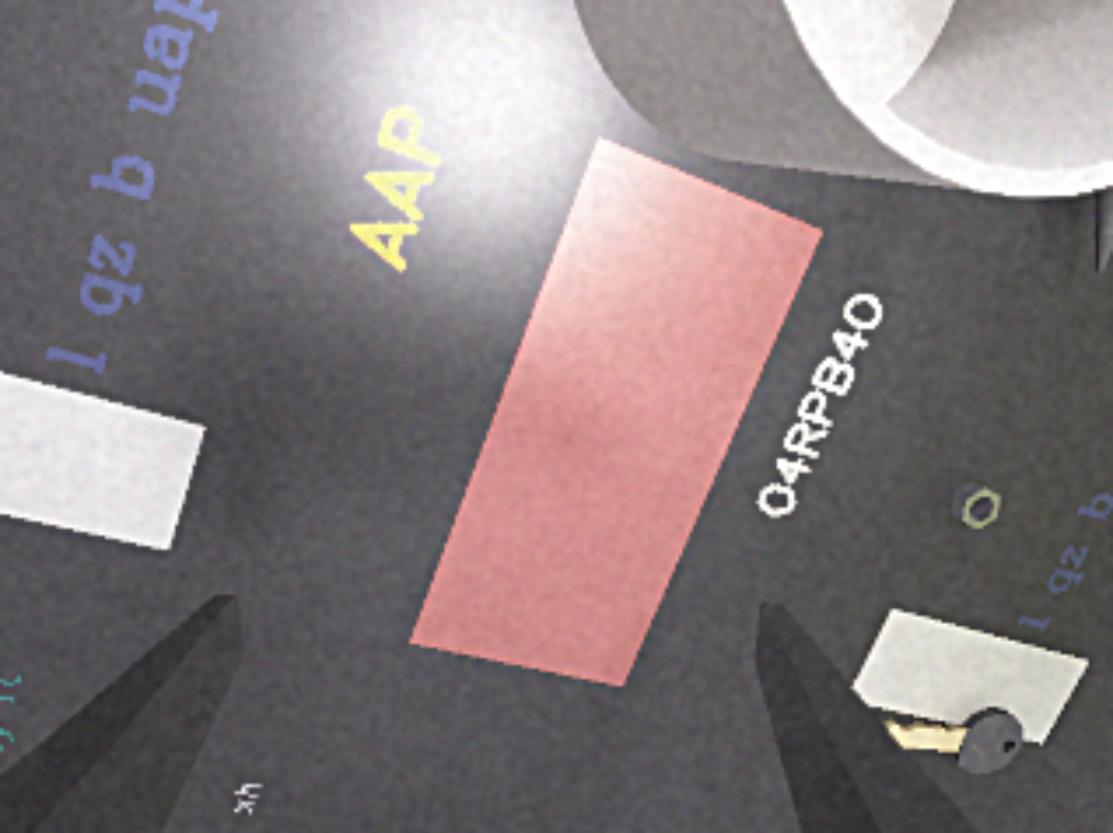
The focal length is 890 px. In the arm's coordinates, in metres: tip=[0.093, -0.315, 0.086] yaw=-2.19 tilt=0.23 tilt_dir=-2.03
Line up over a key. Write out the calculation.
Key: at (967, 740)
Going straight down, the gripper lands at: (471, 537)
Error right in the image ≈ 0.137 m
Error up in the image ≈ -0.075 m
Image right, in the arm's axes = (cos(yaw), sin(yaw)) = (cos(-2.19), sin(-2.19)) = (-0.580, -0.814)
Image up, in the arm's axes = (-sin(yaw), cos(yaw)) = (0.814, -0.580)
Move = error right · image right + error up · image up = 0.137 · (-0.580, -0.814) + (-0.075) · (0.814, -0.580) = (-0.141, -0.068) m
Target = tip + move = (0.093, -0.315) + (-0.141, -0.068) = (-0.048, -0.383) m
Length of the move = √((-0.141)² + (-0.068)²) = 0.157 m
Lined up to begin with (within 0.02 m)? 0.157 ≥ 0.02, so no
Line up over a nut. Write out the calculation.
Nut: at (981, 509)
Going straight down, the gripper lands at: (471, 537)
Error right in the image ≈ 0.128 m
Error up in the image ≈ -0.004 m
Image right, in the arm's axes = (cos(yaw), sin(yaw)) = (cos(-2.19), sin(-2.19)) = (-0.580, -0.814)
Image up, in the arm's axes = (-sin(yaw), cos(yaw)) = (0.814, -0.580)
Move = error right · image right + error up · image up = 0.128 · (-0.580, -0.814) + (-0.004) · (0.814, -0.580) = (-0.077, -0.102) m
Target = tip + move = (0.093, -0.315) + (-0.077, -0.102) = (0.016, -0.417) m
Length of the move = √((-0.077)² + (-0.102)²) = 0.128 m
Lined up to begin with (within 0.02 m)? 0.128 ≥ 0.02, so no
